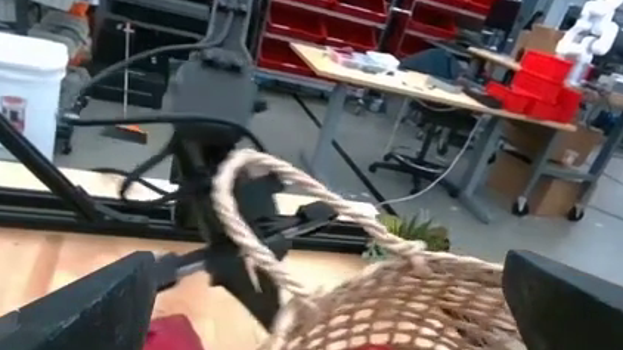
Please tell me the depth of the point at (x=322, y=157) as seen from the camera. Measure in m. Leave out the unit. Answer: 3.168
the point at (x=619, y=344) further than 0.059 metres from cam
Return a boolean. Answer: true
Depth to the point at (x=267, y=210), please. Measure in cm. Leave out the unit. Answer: 37.4
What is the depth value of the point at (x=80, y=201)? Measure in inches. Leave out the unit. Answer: 24.1
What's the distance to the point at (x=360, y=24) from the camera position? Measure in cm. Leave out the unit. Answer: 437.9
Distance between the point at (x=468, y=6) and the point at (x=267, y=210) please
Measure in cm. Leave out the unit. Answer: 493.4
